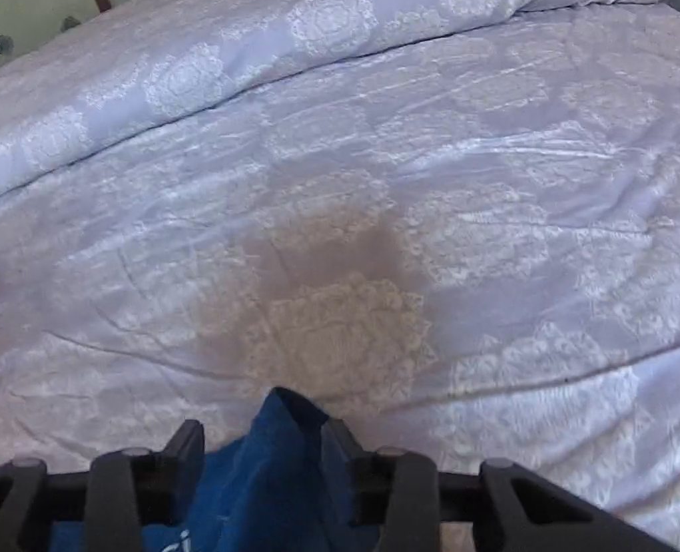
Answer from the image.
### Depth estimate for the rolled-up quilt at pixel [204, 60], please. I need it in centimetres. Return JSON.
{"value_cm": 54.1}

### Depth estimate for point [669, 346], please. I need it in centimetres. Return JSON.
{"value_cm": 20.9}

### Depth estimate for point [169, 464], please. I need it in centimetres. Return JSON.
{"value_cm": 9.2}

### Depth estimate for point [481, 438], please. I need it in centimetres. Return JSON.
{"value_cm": 20.1}

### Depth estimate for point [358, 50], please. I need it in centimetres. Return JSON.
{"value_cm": 55.9}

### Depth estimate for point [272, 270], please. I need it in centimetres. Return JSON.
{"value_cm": 31.6}

